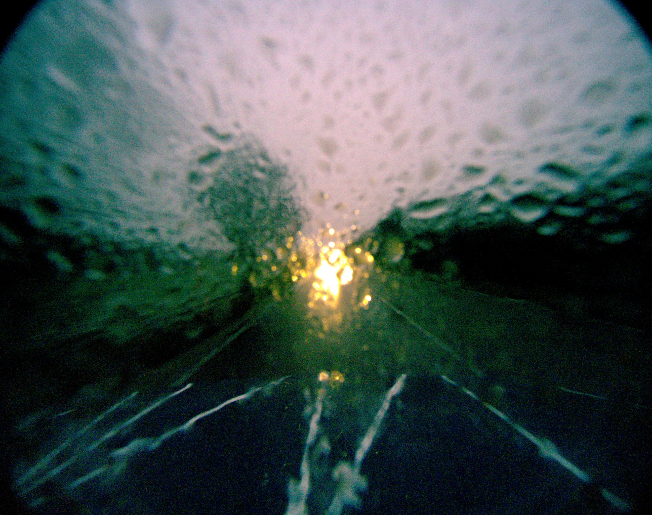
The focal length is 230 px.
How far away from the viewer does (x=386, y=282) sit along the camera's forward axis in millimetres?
14425

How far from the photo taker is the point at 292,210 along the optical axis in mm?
36107

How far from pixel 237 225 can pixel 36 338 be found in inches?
518

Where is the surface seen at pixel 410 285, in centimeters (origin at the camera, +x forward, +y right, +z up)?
(1277, 462, -139)

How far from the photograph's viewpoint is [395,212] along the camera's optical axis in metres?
42.2

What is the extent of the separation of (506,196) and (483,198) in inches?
81.3

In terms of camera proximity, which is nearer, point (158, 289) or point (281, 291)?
point (281, 291)

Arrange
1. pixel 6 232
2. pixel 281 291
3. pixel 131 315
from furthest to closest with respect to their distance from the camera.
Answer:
pixel 131 315 → pixel 281 291 → pixel 6 232

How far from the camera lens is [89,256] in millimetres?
5402

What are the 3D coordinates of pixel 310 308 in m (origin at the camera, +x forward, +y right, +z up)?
(7.52, -0.56, -1.59)

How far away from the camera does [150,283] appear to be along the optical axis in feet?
133

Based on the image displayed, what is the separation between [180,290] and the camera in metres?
29.9

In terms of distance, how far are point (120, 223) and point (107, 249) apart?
2.83 m

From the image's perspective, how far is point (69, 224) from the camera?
202 inches

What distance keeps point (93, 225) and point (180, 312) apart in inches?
480

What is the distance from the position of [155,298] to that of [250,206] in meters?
15.8

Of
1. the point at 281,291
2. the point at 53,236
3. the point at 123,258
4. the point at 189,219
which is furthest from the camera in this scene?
the point at 189,219

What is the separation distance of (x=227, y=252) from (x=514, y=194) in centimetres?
2187

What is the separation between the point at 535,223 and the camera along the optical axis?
473 inches

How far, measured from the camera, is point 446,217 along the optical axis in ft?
68.0

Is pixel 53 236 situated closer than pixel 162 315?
Yes

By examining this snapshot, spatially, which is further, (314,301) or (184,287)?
(184,287)

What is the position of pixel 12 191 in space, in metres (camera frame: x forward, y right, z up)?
(3.86, -5.31, 1.15)
